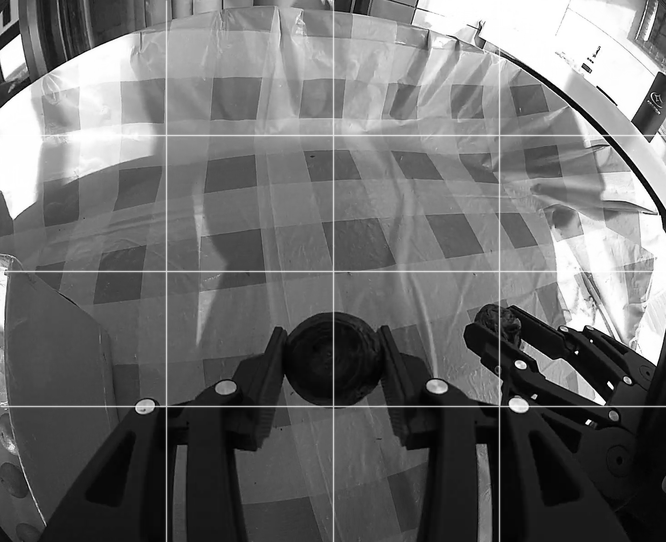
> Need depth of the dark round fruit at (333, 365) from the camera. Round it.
4 in
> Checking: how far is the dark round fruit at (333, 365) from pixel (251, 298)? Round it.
5 in
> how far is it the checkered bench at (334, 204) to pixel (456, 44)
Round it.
12 in
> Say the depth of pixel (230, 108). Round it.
10 in
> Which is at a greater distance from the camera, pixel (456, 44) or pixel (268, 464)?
pixel (456, 44)
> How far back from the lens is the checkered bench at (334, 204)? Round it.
11 in
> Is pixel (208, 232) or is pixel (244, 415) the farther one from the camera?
pixel (208, 232)
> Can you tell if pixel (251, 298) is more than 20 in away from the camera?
no
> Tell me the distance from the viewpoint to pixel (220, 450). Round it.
2 in
